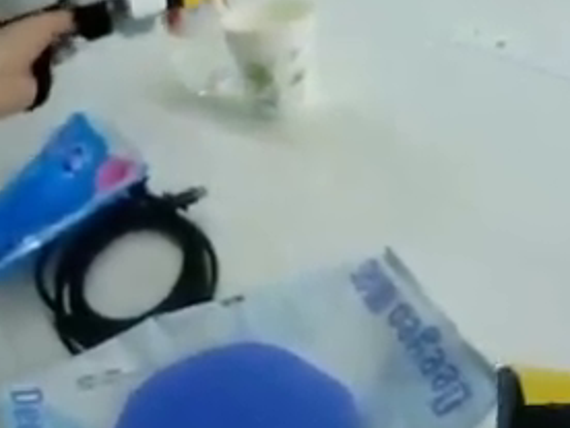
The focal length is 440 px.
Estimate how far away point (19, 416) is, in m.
0.168
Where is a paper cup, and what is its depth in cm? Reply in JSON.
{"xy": [269, 36], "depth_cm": 29.3}
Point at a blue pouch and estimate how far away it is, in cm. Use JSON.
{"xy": [87, 168], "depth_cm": 29.7}
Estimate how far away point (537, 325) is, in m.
0.166
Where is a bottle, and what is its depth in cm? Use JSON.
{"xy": [201, 56], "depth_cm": 36.9}
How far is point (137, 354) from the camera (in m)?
0.195
